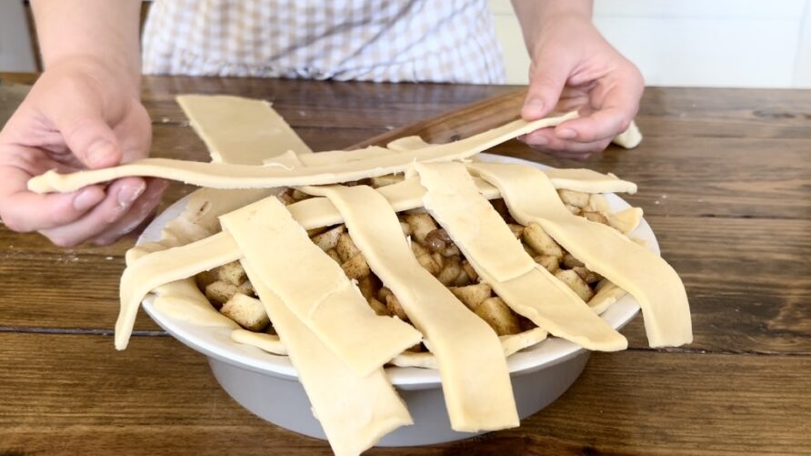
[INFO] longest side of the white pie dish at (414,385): 23.6 cm.
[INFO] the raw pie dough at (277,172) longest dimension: 29.9 cm.
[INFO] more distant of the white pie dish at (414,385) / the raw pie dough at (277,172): The raw pie dough.
